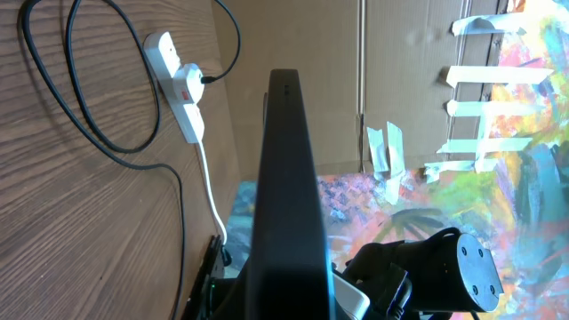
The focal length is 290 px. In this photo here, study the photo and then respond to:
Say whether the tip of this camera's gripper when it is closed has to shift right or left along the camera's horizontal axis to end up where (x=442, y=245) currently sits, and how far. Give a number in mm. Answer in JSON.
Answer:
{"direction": "right", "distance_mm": 124}

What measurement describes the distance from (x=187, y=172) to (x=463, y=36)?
0.893m

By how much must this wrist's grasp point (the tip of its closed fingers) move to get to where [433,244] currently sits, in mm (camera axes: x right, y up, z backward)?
(120, -34, -136)

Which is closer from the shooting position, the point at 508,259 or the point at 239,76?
the point at 239,76

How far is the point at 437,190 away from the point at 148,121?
1052 mm

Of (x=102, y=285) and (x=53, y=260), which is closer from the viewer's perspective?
(x=53, y=260)

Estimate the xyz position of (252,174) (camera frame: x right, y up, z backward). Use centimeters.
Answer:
(-12.2, -5.2, -105.7)

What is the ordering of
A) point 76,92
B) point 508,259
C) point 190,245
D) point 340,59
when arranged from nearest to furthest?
point 76,92
point 190,245
point 340,59
point 508,259

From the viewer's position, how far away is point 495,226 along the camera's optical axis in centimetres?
116.4

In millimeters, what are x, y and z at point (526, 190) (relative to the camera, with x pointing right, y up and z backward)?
(925, -116, -1094)

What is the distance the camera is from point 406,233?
1.187 metres

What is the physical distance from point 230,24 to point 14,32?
707 mm

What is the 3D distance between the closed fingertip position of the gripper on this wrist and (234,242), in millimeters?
1131

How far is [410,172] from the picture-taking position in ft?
3.510

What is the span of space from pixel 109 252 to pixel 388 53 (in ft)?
2.917

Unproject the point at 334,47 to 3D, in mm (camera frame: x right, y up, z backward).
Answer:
(152, 348, -888)

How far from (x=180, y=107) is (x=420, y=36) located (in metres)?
0.757

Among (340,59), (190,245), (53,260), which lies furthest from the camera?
(340,59)

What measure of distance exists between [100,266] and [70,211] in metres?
0.071

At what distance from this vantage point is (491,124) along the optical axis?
3.239ft

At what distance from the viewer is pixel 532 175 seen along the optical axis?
106.8cm

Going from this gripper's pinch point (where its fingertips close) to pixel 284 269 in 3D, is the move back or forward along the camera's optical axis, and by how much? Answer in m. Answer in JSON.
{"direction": "back", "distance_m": 0.041}

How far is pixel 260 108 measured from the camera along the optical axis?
96.1cm

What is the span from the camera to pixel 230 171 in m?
0.906

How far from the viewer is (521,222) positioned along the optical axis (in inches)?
45.42

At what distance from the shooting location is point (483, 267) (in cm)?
22.6

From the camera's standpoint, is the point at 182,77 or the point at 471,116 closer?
the point at 182,77
